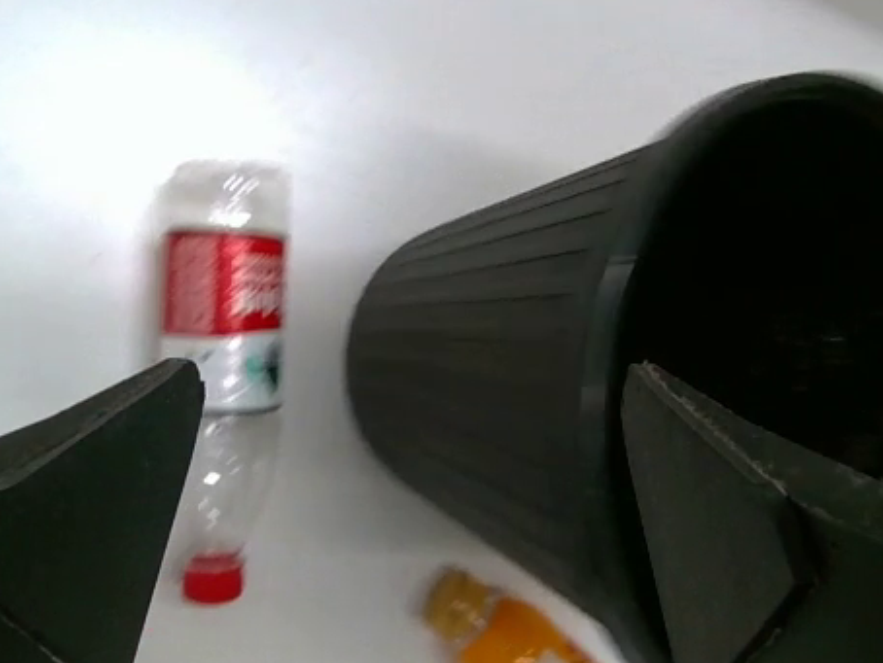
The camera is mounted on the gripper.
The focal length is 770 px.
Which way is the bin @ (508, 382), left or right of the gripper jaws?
right
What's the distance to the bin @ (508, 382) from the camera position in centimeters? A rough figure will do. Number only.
26
